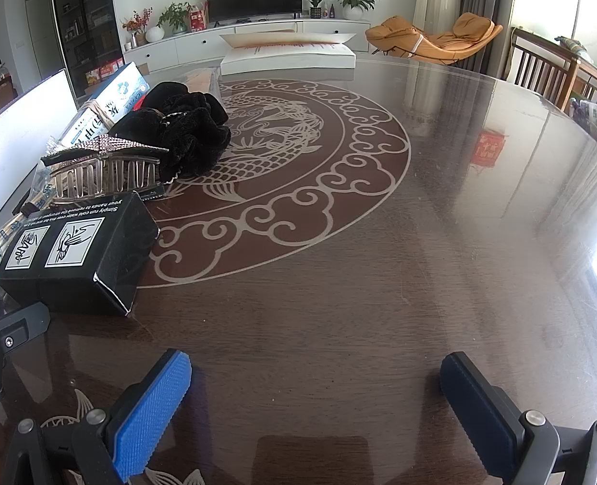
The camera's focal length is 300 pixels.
I want to know how far the point at x=401, y=404 is from the camera. Answer in millimetres. Answer in a sentence.

I'd estimate 97 millimetres.

I want to know how far the scrunchies located at x=189, y=126 is from the camera. Answer in millimetres. Answer in a sentence.

I'd estimate 180 millimetres.

I want to know how far the point at x=137, y=179 is from the camera. Answer in millimetres. Answer in a sentence.

I'd estimate 174 millimetres.

I want to know how far the table located at x=405, y=251 is from the camera. Answer in millimetres. Answer in a sentence.

I'd estimate 149 millimetres.

I want to know how far the black box located at x=79, y=256 is from the camera. Answer in millimetres. Answer in a sentence.

I'd estimate 111 millimetres.

I want to know how far the point at x=229, y=231 is from the camera. Answer in millimetres. Answer in a sentence.

I'd estimate 164 millimetres.

How far away from the viewer does the point at x=117, y=294 sit? Answer in millimetres. Tell me briefly.

Roughly 117 millimetres.

Depth estimate for the point at x=470, y=474, please. Answer in millimetres. Tell me briefly.

Approximately 73 millimetres.

